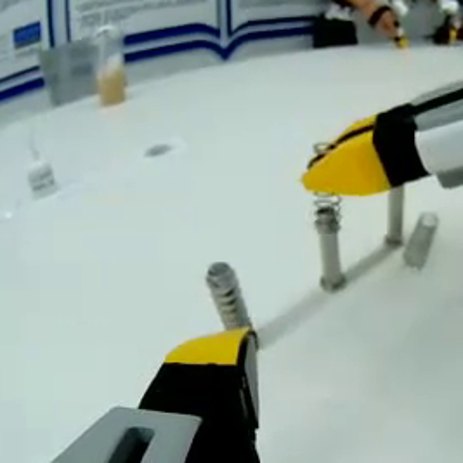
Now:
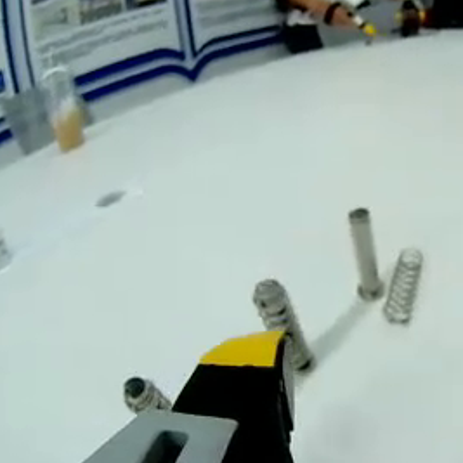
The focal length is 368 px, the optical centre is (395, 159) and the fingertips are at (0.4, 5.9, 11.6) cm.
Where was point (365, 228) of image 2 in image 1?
[398, 191]
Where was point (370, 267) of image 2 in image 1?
[396, 222]
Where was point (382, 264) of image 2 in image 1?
[406, 222]
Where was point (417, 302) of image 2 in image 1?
[430, 253]
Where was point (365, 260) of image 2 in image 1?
[393, 216]
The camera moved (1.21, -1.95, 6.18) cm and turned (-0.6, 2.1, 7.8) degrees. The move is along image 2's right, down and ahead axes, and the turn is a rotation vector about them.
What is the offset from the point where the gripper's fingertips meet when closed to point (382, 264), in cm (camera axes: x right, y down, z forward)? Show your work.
Match in image 1: (406, 222)
Lens distortion: small
Corrected for the turn = (406, 222) rotated by (0.6, -2.1, -7.8) degrees = (401, 217)
Parallax in y = 217 − 264 = -47 px
Pixels from centre = 217 − 159 = 58 px
Depth = (focal length × move down − pixels from centre × move ahead) / parallax = (368 × (-1.95) − 58 × 6.18) / (-47) = (-717.6 − 358.44) / (-47) = -1076.04 / (-47) = 22.9 cm
Right of the camera ≈ -0.9 cm
Down from the camera ≈ 6.7 cm
Offset = (right, down, depth) − fingertips = (-0.9, 6.7, 22.9) − (0.4, 5.9, 11.6) = (-1.3, 0.8, 11.3) cm
If I closed now, would that point be between the fingertips? no
